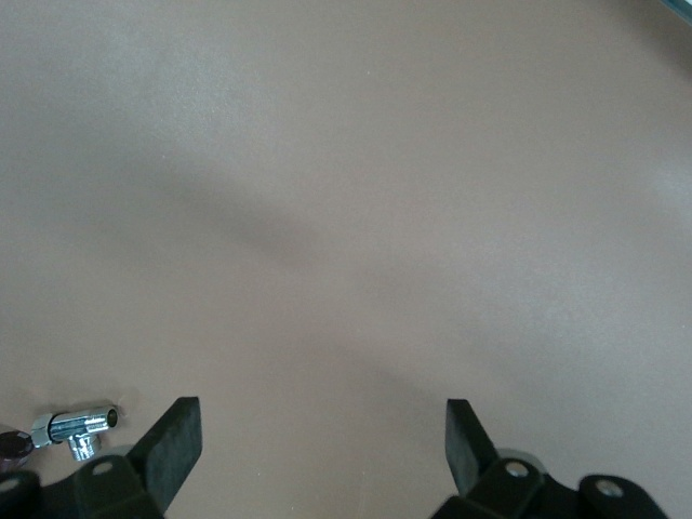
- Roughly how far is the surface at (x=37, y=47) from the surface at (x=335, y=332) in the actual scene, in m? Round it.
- 0.30 meters
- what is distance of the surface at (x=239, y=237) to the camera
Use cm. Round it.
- 32 centimeters
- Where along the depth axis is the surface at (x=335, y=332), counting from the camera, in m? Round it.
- 0.33 meters
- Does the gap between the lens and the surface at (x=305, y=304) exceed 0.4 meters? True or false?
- false
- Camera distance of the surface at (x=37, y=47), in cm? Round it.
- 30 centimeters
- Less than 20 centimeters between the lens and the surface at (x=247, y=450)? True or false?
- false
